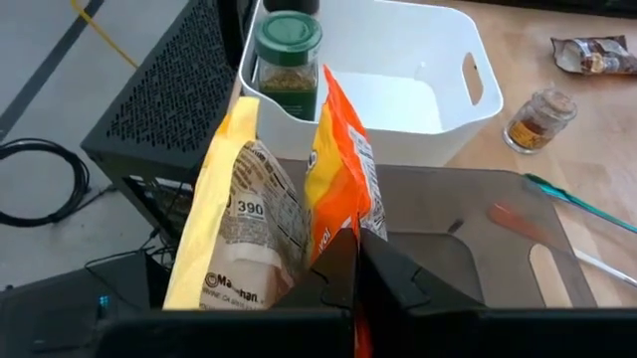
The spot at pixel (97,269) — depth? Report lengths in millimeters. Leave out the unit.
567
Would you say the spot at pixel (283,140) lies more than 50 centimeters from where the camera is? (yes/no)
no
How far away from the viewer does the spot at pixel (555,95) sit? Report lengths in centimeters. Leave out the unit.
28.0
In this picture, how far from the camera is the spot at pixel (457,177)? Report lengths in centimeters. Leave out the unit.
19.9
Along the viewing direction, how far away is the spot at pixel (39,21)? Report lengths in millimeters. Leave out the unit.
1607
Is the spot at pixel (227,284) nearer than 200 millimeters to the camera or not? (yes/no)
yes
